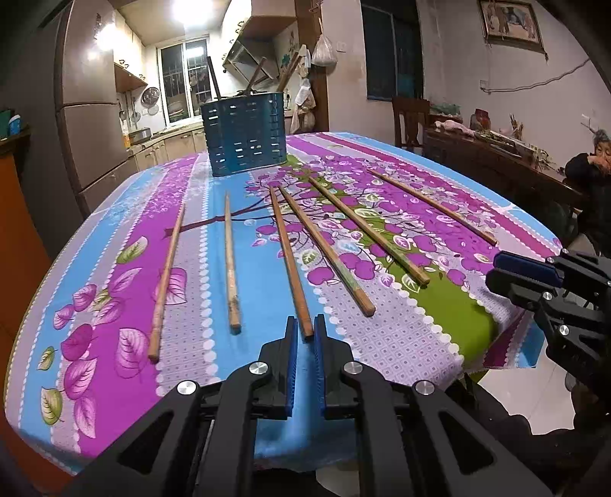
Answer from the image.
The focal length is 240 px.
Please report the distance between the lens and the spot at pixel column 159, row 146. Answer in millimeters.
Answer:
2075 mm
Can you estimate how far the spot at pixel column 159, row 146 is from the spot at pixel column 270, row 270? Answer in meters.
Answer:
2.813 m
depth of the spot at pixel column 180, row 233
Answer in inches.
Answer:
9.4 in
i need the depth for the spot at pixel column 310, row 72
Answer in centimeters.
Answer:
124.5 cm
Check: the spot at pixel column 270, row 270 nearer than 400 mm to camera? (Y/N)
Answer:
Y
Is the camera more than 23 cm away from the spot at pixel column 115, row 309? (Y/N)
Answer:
N
